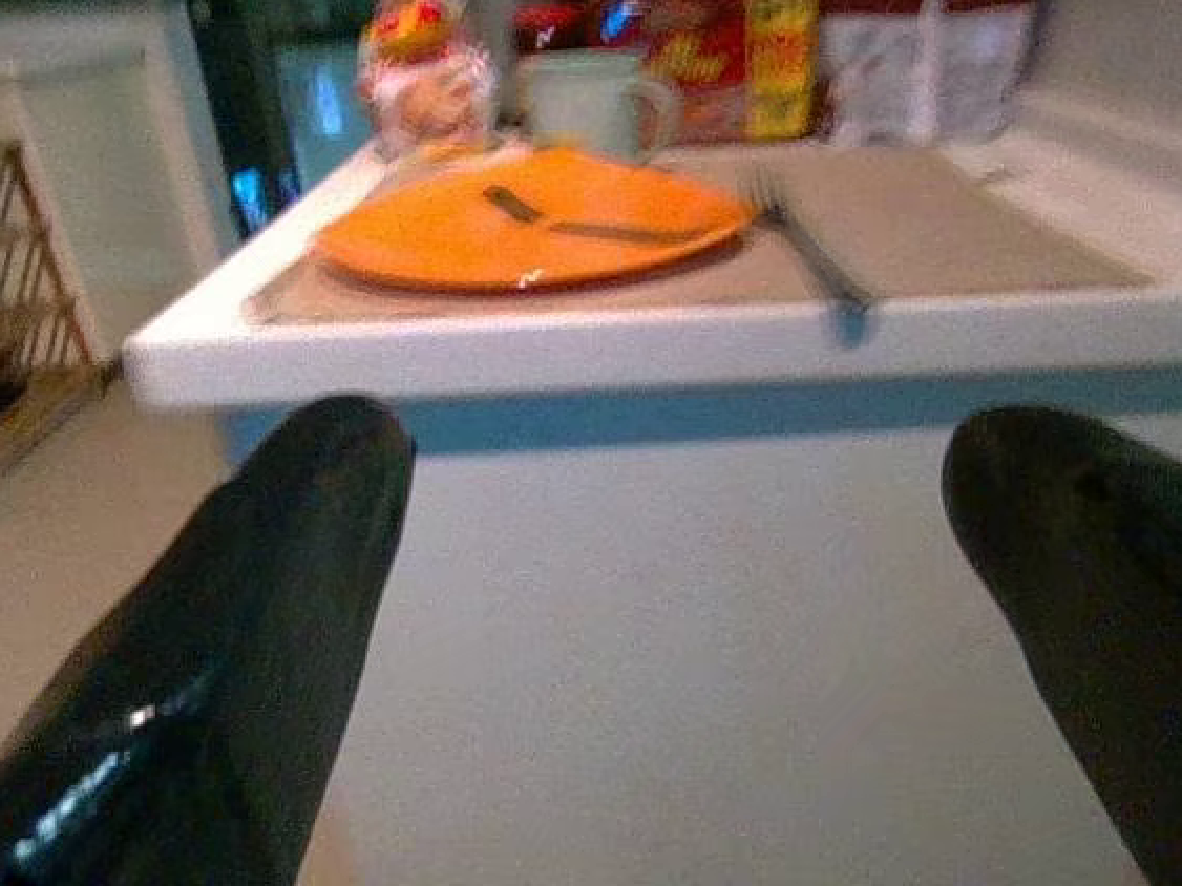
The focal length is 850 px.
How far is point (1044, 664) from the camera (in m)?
0.08
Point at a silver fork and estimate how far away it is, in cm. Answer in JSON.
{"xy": [769, 198], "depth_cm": 54.3}
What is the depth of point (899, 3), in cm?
64.2
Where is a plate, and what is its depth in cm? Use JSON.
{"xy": [433, 236], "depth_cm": 47.8}
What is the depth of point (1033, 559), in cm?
8.5
